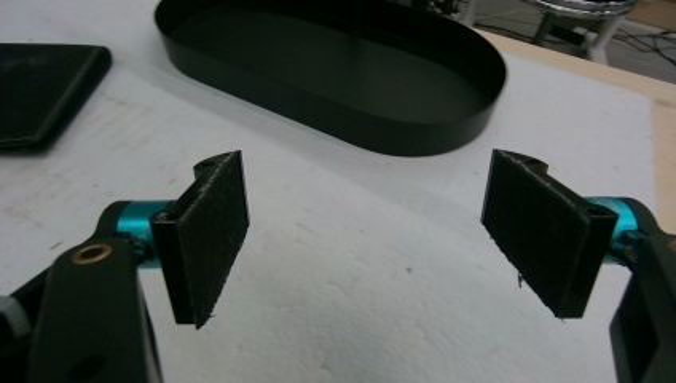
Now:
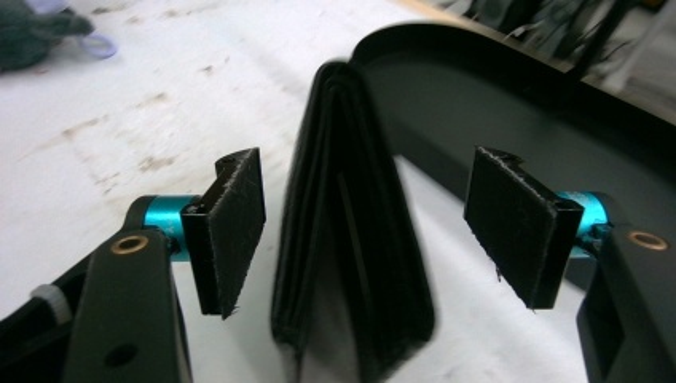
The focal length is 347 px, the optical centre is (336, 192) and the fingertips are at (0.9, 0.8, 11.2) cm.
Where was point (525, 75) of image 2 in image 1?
[325, 5]
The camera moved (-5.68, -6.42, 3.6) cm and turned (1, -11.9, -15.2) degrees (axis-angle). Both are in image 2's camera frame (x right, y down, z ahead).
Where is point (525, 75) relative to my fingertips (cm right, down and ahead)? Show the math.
Same point in image 1: (325, 5)
Lens distortion: small
With the camera's turn undone = (325, 5) rotated by (-1, 11.9, 15.2) degrees = (447, 21)
Parallax in x = 447 - 525 = -78 px
Pixels from centre = 447 - 336 = 111 px
Depth = (focal length · move right - pixels from centre · move ahead) / parallax = (347 · (-5.68) - 111 · 3.6) / (-78) = (-1970.96 - 399.6) / (-78) = -2370.56 / (-78) = 30.4 cm
Right of the camera ≈ 16.7 cm
Down from the camera ≈ -10.3 cm
Offset = (right, down, depth) - fingertips = (16.7, -10.3, 30.4) - (0.9, 0.8, 11.2) = (15.8, -11.1, 19.2) cm
If I closed now, would that point be between the fingertips? no
